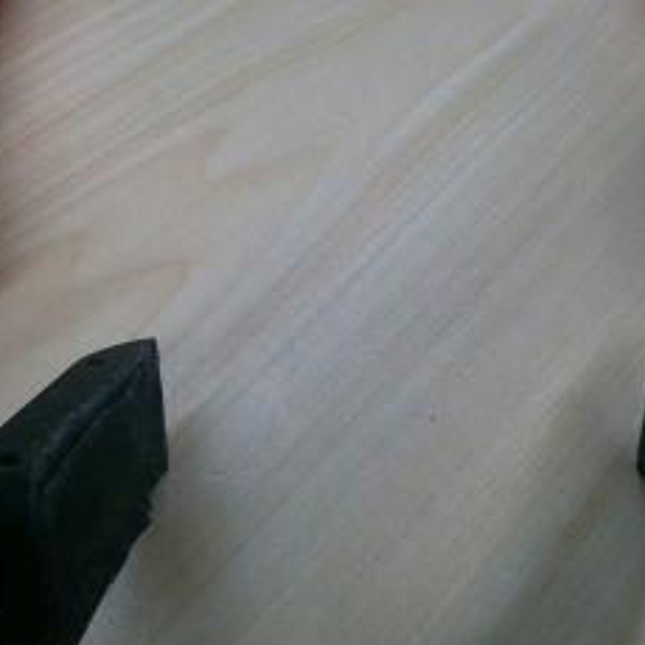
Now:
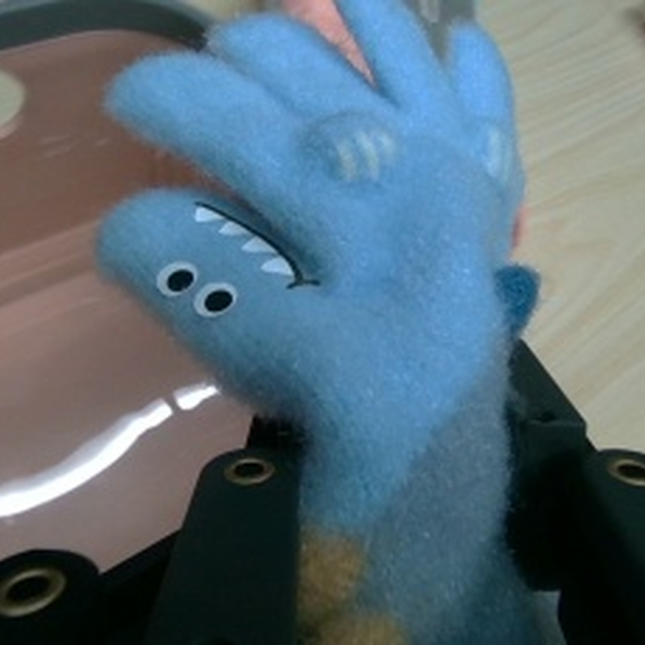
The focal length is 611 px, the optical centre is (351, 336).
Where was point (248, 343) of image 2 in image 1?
moved
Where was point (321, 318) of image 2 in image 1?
moved
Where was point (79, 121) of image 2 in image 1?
out of view
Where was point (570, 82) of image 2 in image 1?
out of view
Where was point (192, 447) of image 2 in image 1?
out of view
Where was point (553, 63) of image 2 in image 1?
out of view
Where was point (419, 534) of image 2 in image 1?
moved
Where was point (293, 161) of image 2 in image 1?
moved
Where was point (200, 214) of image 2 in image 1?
moved
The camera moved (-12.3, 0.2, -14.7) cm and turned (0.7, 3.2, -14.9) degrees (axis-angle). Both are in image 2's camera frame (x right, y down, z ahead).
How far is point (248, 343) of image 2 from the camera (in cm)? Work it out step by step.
Match in image 1: it moved, so can't triangulate
Depth by eye: about 8.5 cm
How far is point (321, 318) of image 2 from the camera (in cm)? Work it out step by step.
Match in image 1: it moved, so can't triangulate
Depth by eye: about 8.4 cm
